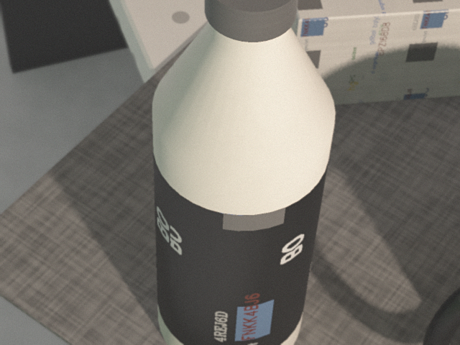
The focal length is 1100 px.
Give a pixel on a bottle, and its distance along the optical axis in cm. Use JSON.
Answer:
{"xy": [238, 177], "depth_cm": 37.3}

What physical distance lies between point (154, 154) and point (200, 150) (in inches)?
1.44

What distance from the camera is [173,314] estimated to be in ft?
1.519

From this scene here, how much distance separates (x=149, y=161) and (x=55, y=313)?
0.098 meters

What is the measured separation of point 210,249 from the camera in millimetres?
409

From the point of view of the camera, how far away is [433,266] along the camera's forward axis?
0.523m

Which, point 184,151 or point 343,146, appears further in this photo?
point 343,146

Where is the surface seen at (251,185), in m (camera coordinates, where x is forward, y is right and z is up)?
(0.376, 0.007, -0.004)

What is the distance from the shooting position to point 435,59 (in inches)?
22.30

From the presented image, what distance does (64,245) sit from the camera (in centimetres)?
52.2

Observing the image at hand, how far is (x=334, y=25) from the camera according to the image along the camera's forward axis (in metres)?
0.538

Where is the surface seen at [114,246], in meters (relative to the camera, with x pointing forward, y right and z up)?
(0.523, -0.055, -0.035)

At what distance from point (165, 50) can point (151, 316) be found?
0.173 metres

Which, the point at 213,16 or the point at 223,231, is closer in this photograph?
the point at 213,16

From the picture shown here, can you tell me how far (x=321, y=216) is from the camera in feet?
1.767

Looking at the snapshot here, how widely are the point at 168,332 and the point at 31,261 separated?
0.080 m

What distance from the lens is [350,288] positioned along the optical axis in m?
0.513

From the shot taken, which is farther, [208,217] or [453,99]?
[453,99]
